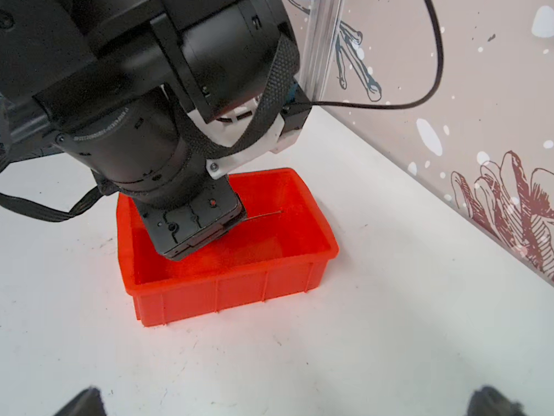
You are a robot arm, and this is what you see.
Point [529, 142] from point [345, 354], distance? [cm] Approx. 36.0 centimetres.
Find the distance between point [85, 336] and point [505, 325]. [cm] Approx. 41.8 centimetres.
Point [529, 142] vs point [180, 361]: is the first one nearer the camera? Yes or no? No.
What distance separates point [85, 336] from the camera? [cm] Approx. 33.2 centimetres.
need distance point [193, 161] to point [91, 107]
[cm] Approx. 8.2 centimetres.
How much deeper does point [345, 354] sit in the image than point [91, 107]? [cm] Approx. 18.2 centimetres.
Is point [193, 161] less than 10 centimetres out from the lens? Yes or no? No.
